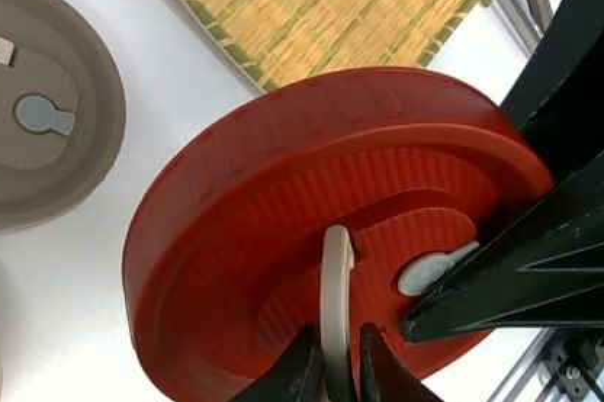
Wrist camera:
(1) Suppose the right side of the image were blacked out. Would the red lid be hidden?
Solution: yes
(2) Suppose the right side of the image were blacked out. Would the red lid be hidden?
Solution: yes
